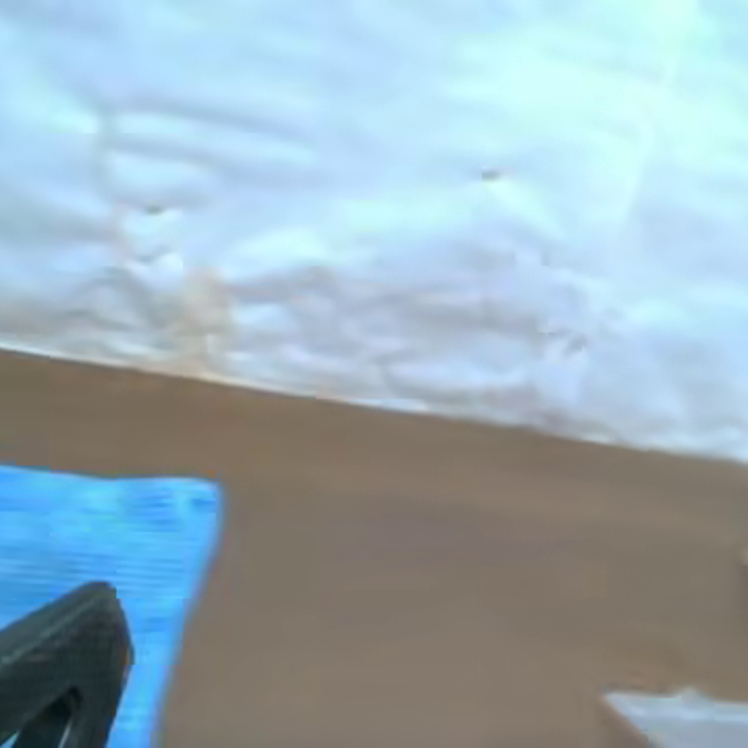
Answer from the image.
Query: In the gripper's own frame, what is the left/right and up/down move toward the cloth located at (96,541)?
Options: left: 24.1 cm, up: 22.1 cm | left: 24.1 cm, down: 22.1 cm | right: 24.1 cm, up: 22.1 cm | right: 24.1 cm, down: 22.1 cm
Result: left: 24.1 cm, down: 22.1 cm
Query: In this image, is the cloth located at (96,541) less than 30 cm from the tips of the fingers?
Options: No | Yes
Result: No
